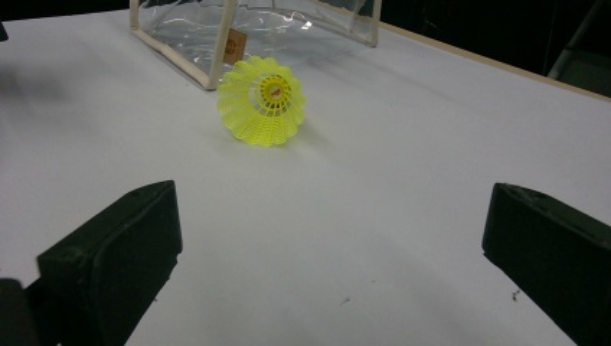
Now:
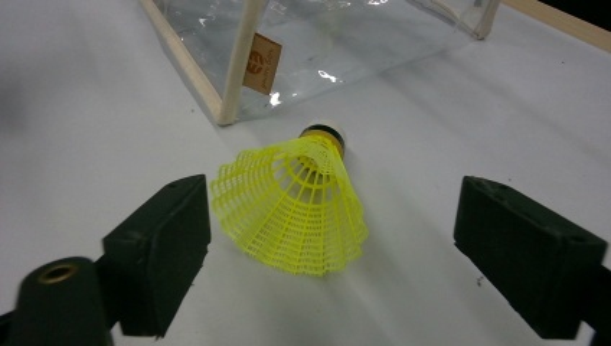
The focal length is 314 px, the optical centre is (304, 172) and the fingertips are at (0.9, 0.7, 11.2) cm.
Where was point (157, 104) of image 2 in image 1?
[161, 83]
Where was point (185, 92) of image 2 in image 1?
[178, 77]
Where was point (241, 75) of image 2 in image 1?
[222, 53]
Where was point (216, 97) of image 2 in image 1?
[203, 74]
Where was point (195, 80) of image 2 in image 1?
[186, 67]
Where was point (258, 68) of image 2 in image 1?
[232, 50]
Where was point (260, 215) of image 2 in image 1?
[243, 120]
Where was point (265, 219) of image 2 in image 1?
[247, 123]
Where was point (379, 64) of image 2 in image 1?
[309, 58]
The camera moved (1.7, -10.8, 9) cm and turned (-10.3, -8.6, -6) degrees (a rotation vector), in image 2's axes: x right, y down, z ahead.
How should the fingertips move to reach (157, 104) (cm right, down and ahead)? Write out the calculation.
Match in image 1: (161, 83)
Lens distortion: small
Without the rotation = (161, 83) rotated by (10.3, 8.6, 6) degrees = (220, 12)
Parallax in y = 12 - 104 = -92 px
Pixels from centre = 12 - 172 = -160 px
Depth = (focal length × move down - pixels from centre × move ahead) / parallax = (314 × (-10.8) - (-160) × 9) / (-92) = (-3391.2 - (-1440)) / (-92) = -1951.2 / (-92) = 21.2 cm
Right of the camera = (x - centre x) × depth / focal length = (157 - 304) × 21.2 / 314 = -9.9 cm
Down from the camera = (y - centre y) × depth / focal length = (104 - 172) × 21.2 / 314 = -4.6 cm
Offset = (right, down, depth) - fingertips = (-9.9, -4.6, 21.2) - (0.9, 0.7, 11.2) = (-10.8, -5.3, 10.0) cm
Between the fingers? no
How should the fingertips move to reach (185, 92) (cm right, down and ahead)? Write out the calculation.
Match in image 1: (178, 77)
Lens distortion: small
Without the rotation = (178, 77) rotated by (10.3, 8.6, 6) degrees = (236, 6)
Parallax in y = 6 - 92 = -86 px
Pixels from centre = 6 - 172 = -166 px
Depth = (focal length × move down - pixels from centre × move ahead) / parallax = (314 × (-10.8) - (-166) × 9) / (-86) = (-3391.2 - (-1494)) / (-86) = -1897.2 / (-86) = 22.1 cm
Right of the camera = (x - centre x) × depth / focal length = (185 - 304) × 22.1 / 314 = -8.4 cm
Down from the camera = (y - centre y) × depth / focal length = (92 - 172) × 22.1 / 314 = -5.6 cm
Offset = (right, down, depth) - fingertips = (-8.4, -5.6, 22.1) - (0.9, 0.7, 11.2) = (-9.3, -6.3, 10.9) cm
Between the fingers? no
